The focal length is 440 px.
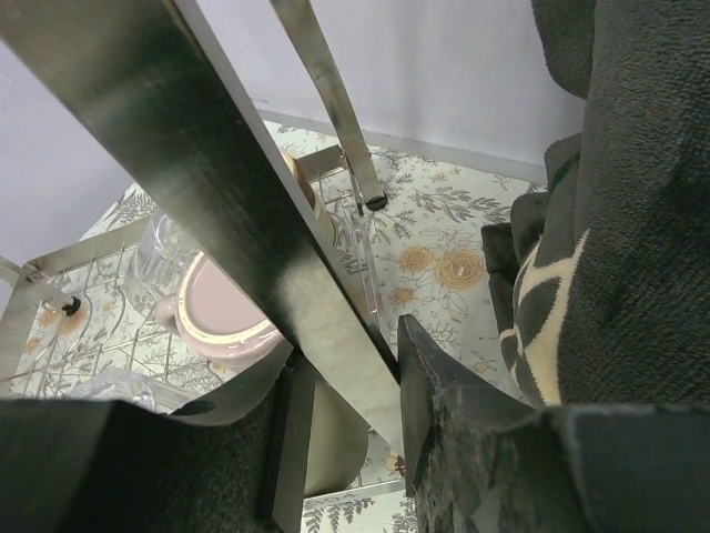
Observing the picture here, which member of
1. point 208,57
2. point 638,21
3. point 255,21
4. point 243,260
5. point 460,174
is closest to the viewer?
point 208,57

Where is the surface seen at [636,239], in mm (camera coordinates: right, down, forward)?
(80, -9, 125)

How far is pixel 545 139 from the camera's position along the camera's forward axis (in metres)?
0.387

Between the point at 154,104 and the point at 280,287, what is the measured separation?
45 millimetres

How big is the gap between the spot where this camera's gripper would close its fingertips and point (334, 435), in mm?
108

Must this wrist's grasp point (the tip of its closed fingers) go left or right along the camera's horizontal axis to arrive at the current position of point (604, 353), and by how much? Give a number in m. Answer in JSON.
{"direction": "right", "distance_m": 0.079}

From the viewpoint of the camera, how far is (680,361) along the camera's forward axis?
0.113 m

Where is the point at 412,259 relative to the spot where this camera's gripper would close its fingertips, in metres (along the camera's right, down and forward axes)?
(0.048, -0.030, 0.242)

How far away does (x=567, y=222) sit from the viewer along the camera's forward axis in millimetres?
192

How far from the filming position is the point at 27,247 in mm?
574

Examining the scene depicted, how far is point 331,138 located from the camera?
0.521m

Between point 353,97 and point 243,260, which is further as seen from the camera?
point 353,97

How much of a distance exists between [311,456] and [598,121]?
0.197m

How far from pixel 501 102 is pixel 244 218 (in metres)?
0.363

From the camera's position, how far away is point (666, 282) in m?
0.115

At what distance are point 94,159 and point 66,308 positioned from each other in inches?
9.04

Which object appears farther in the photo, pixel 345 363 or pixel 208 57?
pixel 345 363

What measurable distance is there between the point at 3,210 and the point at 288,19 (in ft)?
1.691

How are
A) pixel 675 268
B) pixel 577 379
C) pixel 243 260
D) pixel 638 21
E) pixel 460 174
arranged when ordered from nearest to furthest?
1. pixel 243 260
2. pixel 675 268
3. pixel 638 21
4. pixel 577 379
5. pixel 460 174

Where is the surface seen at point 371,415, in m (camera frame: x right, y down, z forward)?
(0.004, 0.050, 0.152)

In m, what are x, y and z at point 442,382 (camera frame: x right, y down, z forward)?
(0.019, 0.025, 0.097)

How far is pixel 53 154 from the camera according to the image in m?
0.565

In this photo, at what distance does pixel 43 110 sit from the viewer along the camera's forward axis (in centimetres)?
54.2

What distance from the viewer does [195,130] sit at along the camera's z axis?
6.7 centimetres

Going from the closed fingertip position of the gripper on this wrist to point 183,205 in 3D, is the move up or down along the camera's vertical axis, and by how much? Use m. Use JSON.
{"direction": "up", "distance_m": 0.030}

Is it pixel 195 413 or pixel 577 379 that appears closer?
pixel 195 413

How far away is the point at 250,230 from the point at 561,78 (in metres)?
0.221
